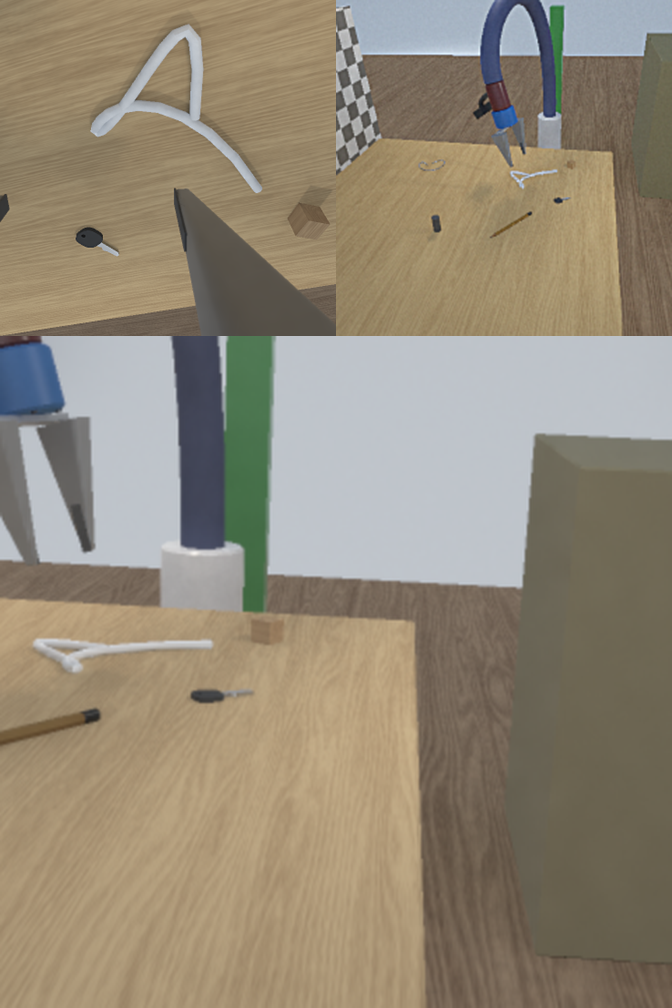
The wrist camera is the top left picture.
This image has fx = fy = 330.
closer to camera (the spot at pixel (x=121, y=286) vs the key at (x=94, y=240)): key at (x=94, y=240)
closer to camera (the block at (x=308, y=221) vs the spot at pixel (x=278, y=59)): spot at pixel (x=278, y=59)
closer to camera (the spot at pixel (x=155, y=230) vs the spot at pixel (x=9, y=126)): spot at pixel (x=9, y=126)
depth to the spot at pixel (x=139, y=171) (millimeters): 248
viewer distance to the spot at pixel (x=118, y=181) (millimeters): 253
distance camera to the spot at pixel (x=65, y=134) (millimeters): 222
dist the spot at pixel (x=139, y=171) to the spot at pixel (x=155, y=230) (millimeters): 67
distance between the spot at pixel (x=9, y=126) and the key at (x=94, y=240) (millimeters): 125
